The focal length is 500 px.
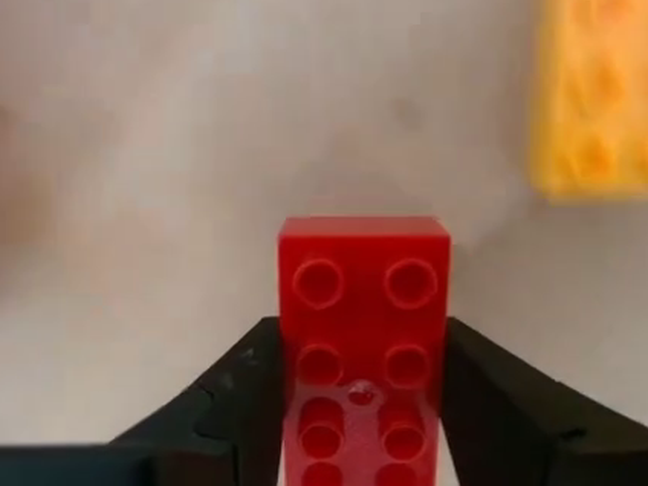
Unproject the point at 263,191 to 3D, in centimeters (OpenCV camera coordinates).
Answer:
(-1.7, -1.4, 13.9)

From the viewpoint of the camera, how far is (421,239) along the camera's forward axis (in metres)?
0.088

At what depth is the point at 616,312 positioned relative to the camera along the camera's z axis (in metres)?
0.137

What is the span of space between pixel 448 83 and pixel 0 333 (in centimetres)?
16.2

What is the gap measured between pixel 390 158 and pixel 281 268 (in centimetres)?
5.5

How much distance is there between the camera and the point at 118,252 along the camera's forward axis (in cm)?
14.9

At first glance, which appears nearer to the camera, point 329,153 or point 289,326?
point 289,326

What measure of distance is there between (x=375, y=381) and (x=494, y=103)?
0.076 meters

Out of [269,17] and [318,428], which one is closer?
[318,428]

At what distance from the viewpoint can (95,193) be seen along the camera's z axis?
0.144 metres

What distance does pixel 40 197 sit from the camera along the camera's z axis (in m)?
0.147

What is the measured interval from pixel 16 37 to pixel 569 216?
156 mm

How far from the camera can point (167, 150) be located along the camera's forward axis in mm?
138

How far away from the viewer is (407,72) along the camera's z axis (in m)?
0.125

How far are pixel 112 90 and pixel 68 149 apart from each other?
0.074 ft

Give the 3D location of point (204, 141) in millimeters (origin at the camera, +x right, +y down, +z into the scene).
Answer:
(-33, -28, 136)

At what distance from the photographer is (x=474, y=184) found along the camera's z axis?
13.2 cm

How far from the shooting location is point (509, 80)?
123mm

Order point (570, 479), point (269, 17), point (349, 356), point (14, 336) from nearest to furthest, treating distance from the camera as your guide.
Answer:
point (570, 479) → point (349, 356) → point (269, 17) → point (14, 336)

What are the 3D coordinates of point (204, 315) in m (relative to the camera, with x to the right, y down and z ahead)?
(-0.037, 0.023, 0.152)

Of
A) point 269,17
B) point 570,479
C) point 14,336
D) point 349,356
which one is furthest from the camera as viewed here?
point 14,336

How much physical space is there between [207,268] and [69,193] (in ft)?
0.152

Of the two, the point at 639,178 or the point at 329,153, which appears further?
the point at 329,153
